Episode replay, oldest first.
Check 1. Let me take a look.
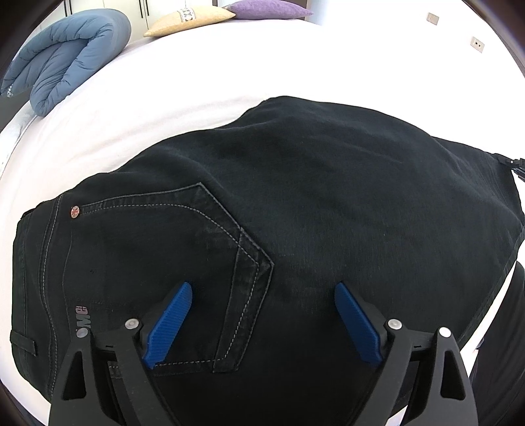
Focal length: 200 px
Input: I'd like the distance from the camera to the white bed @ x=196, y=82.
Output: It's roughly 24.3 cm from the lens.
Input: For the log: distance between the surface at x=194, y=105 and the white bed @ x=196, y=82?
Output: Around 7.6 cm.
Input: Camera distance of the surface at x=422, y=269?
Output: I'd estimate 10.5 cm.
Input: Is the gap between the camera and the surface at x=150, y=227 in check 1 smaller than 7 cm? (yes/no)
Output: No.
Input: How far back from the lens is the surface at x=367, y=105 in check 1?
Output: The surface at x=367, y=105 in check 1 sits about 23.4 cm away.
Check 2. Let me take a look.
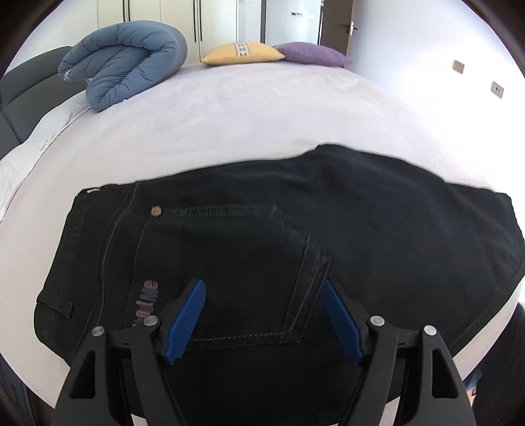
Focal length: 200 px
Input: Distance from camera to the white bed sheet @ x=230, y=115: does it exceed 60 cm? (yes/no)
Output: No.
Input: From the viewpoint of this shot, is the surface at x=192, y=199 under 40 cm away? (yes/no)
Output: Yes.
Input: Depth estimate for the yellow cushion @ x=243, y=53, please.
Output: The depth is 60.6 cm.
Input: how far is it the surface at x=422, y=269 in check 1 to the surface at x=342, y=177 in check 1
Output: It comes to 8.9 cm.
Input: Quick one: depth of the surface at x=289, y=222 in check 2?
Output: About 15.0 cm.
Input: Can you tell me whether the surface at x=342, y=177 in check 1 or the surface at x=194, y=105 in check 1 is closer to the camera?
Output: It's the surface at x=342, y=177 in check 1.
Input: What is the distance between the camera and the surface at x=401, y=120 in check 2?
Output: Around 33.2 cm.
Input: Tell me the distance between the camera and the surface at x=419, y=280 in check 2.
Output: Its depth is about 11.6 cm.
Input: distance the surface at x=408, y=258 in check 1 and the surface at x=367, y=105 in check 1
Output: 24.6 cm
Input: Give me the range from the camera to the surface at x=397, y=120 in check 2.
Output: It's about 32.9 cm away.
